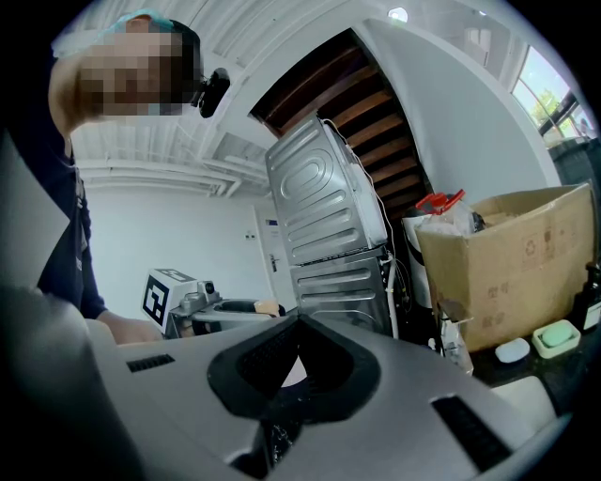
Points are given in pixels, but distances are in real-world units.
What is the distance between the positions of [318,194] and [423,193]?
1.959 m

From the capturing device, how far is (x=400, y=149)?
4.024 feet

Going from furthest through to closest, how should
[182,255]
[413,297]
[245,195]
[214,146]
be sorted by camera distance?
1. [245,195]
2. [182,255]
3. [214,146]
4. [413,297]

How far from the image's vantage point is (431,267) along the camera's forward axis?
403 mm

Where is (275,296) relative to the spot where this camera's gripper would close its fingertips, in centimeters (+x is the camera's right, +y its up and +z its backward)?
(-43.1, -87.1, -218.7)

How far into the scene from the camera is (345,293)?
62.6 cm

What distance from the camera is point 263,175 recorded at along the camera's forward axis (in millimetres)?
2013

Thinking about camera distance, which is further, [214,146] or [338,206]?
[214,146]

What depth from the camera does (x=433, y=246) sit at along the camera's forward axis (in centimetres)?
33.4

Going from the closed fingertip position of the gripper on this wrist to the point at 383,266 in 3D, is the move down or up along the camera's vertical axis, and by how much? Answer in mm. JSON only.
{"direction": "down", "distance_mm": 52}

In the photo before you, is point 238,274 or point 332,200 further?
point 238,274

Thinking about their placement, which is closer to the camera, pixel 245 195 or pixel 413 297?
pixel 413 297

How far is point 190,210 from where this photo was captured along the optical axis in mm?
1664

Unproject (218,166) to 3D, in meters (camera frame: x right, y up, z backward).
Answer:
(-1.115, 1.012, -1.611)

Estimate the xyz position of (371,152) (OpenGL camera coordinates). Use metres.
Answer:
(0.827, 1.058, -1.412)

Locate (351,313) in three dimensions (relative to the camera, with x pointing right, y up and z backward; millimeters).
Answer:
(237, -337, -608)

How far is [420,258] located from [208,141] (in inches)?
87.64

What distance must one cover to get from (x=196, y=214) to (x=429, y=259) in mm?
2395

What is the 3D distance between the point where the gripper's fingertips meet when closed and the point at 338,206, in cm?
58.9

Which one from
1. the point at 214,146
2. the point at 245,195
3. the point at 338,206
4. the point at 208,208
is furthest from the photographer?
the point at 245,195

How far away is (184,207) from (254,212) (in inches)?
45.09

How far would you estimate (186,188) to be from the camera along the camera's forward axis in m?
1.615

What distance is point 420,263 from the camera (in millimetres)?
882

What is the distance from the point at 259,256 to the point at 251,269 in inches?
10.85

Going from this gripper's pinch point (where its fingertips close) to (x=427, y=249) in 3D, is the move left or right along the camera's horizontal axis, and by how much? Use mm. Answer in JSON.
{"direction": "right", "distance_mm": 461}

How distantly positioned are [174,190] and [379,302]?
2.569 metres

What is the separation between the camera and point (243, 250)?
2119mm
